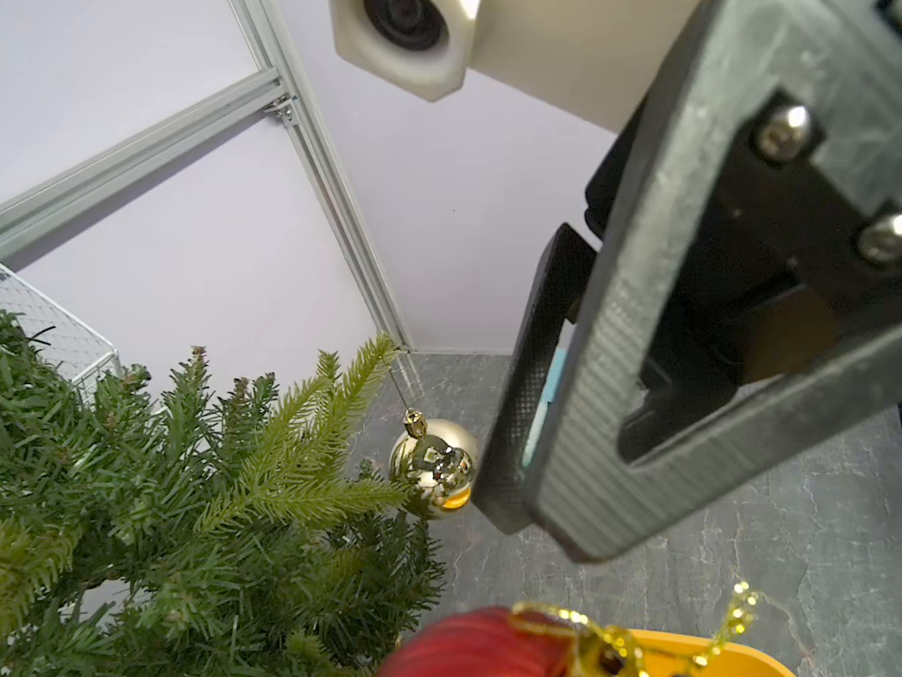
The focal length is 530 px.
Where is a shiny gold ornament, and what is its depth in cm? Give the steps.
Pixel: (436, 466)
Opposite edges: (423, 496), (449, 422)
Apparent size = √((449 - 423)² + (496 - 422)²) = 78 px
True size ≈ 4.4 cm
Depth = focal length · true size / apparent size = 530 · 4.4 / 78 = 29.9 cm
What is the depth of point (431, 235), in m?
0.791
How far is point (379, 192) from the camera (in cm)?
78.2
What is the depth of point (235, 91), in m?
0.650
